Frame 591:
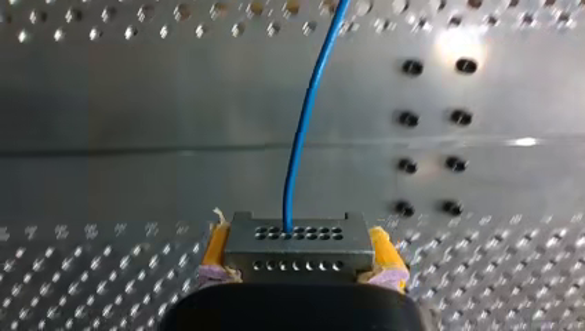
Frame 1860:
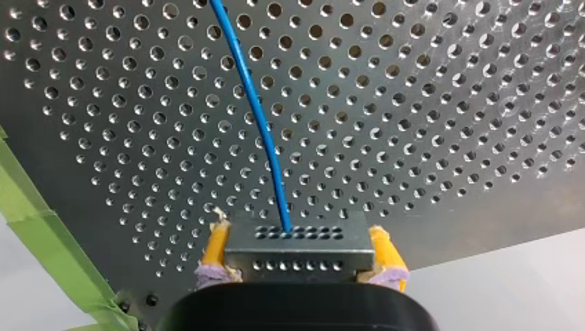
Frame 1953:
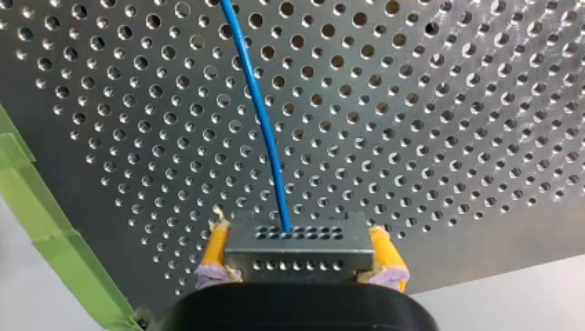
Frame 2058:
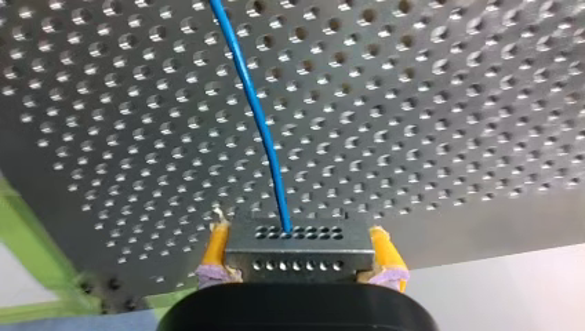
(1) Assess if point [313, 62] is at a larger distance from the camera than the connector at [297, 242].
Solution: yes
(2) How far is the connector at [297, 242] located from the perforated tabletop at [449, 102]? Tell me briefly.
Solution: Straight line: 18.7 cm.
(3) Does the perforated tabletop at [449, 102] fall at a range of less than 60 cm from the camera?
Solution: yes
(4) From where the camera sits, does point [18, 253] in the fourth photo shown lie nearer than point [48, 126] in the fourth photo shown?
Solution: no
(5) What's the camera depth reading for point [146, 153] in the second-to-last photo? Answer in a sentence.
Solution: It's 30.2 cm away.
